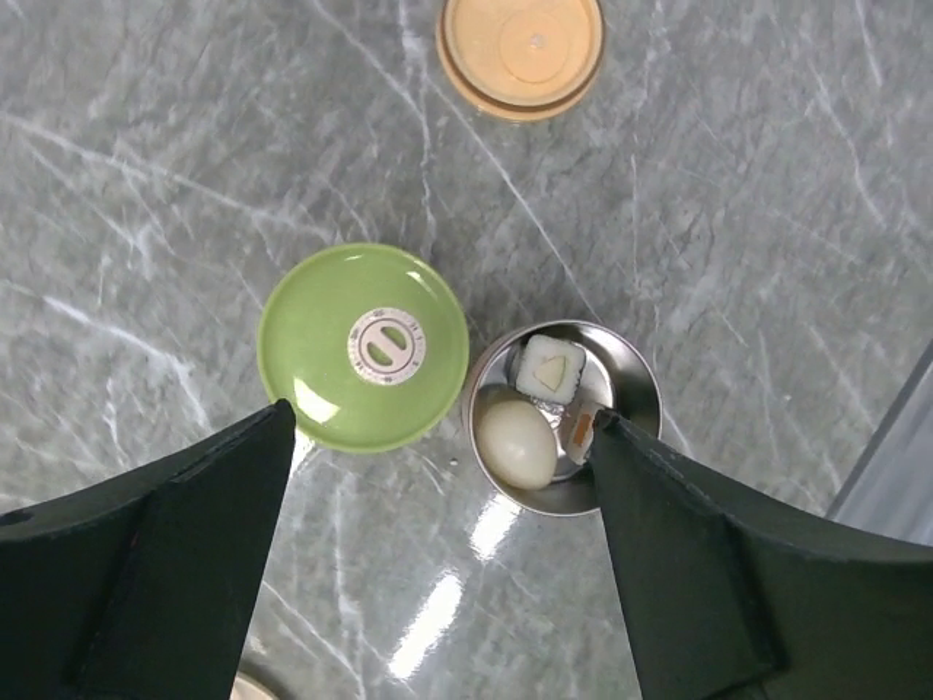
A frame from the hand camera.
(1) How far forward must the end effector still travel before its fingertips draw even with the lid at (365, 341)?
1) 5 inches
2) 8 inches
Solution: 1) 5 inches
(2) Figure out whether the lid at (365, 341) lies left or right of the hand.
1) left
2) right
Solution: 1) left
